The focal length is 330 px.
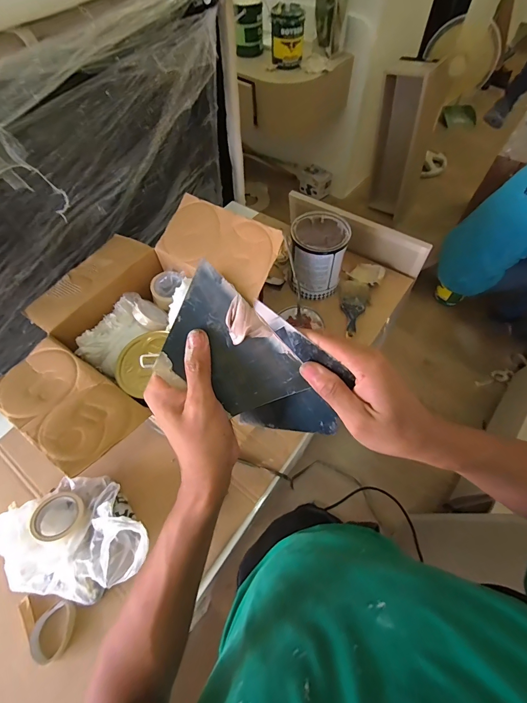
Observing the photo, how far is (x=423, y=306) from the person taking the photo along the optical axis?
1883 millimetres

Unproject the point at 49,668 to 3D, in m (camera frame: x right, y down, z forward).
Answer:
(-0.393, 0.583, 0.606)

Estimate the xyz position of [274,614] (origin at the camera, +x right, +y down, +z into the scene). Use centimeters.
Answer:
(1.2, 27.5, 34.4)

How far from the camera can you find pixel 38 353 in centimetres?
72.5

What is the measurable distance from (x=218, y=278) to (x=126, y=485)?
0.68 metres

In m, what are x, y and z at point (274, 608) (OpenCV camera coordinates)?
(0.012, 0.280, 0.358)

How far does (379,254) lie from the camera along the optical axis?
1.06m

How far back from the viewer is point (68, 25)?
662 mm

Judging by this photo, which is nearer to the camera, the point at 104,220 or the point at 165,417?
the point at 165,417

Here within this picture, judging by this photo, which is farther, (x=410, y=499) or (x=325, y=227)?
(x=410, y=499)

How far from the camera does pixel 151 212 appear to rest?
1.03 m

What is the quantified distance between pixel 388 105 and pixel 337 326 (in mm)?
1757

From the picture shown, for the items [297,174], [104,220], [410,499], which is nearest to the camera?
[104,220]

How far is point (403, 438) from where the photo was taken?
0.26 metres

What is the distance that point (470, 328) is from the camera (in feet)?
6.19

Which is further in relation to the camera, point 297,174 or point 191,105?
point 297,174

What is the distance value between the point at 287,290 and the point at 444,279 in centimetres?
125.1

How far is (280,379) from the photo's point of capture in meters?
0.30

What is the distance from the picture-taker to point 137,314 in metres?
0.82

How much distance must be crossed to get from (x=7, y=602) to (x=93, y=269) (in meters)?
0.75

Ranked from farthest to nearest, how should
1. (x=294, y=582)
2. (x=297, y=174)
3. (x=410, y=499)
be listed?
(x=297, y=174) → (x=410, y=499) → (x=294, y=582)

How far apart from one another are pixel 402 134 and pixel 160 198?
5.277ft

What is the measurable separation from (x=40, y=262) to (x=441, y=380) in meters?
1.86
